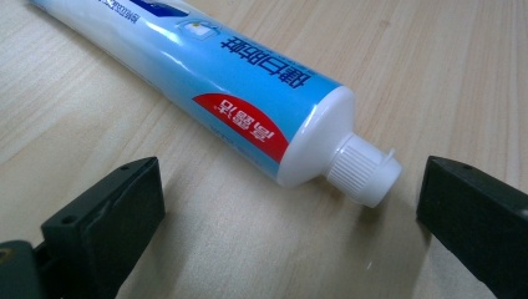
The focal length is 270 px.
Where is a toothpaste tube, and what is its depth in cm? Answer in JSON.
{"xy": [275, 109], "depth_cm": 7.7}
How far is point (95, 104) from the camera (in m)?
0.119
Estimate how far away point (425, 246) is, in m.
0.093
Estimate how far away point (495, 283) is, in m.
0.063
